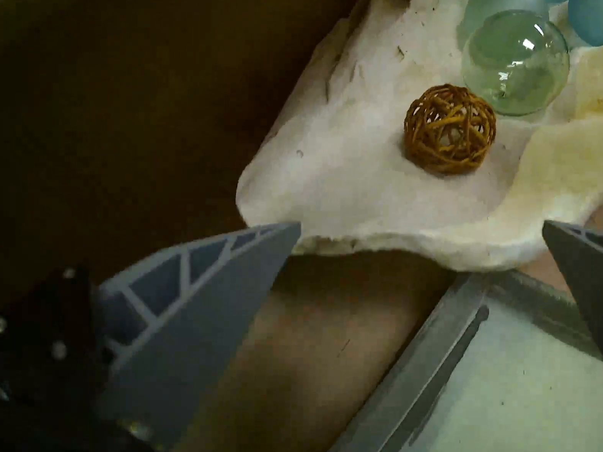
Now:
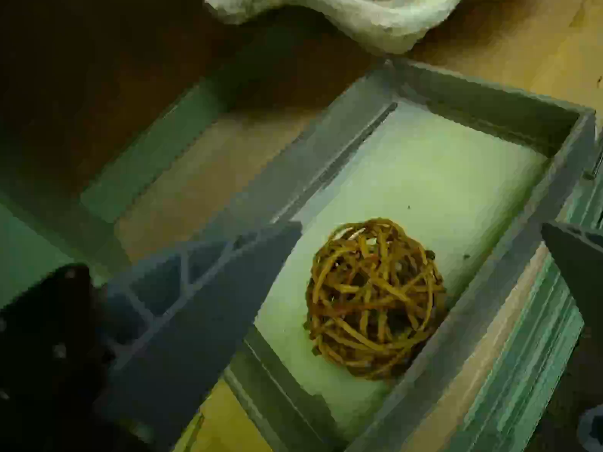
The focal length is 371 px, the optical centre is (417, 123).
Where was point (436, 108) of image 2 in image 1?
[544, 323]
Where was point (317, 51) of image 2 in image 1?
hidden
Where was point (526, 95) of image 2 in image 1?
out of view
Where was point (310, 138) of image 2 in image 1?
[394, 390]
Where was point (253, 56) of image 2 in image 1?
hidden
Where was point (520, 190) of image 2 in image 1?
out of view
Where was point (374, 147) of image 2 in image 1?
[470, 381]
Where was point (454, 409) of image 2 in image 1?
out of view
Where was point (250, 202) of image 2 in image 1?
out of view
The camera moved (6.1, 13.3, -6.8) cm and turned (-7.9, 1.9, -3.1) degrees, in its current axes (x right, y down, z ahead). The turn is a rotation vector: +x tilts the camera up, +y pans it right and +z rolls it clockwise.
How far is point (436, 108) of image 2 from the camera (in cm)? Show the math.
Match in image 1: (544, 323)
Lens distortion: too large to triangulate
Depth ≈ 36.1 cm
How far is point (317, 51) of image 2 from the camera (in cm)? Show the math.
Match in image 1: hidden, so can't triangulate
Depth ≈ 52.4 cm
